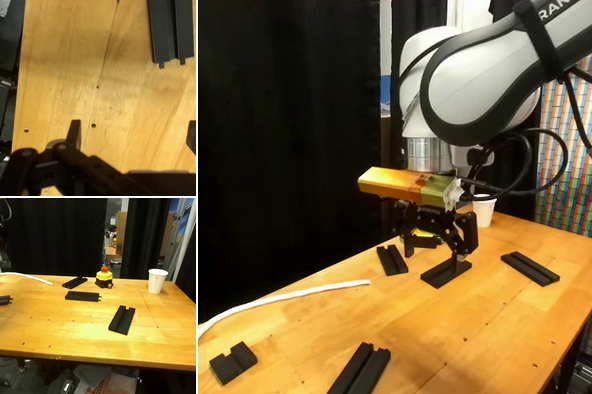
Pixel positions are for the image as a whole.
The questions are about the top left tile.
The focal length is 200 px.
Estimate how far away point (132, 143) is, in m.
0.40
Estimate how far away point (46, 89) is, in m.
0.36
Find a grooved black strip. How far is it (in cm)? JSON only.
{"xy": [159, 35], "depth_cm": 31.9}
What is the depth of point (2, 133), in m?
0.50
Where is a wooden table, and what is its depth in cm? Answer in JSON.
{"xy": [59, 67], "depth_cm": 35.1}
